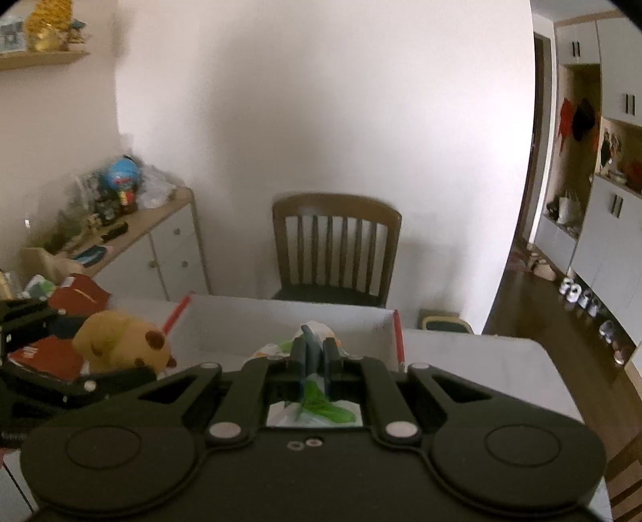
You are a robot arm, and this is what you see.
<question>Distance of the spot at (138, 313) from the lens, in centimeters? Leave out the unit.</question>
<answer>50.8</answer>
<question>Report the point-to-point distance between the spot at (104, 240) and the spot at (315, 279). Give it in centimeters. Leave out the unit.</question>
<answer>78.7</answer>
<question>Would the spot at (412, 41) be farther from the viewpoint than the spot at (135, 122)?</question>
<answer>No.</answer>
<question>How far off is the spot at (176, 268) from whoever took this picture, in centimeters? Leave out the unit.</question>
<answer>101.5</answer>
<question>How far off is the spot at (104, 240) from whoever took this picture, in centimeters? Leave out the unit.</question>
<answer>73.1</answer>
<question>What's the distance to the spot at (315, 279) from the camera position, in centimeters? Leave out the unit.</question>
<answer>118.1</answer>
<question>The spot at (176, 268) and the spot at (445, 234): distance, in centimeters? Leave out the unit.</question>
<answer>101.4</answer>
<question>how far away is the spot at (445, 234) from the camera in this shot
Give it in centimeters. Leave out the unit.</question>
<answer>105.5</answer>
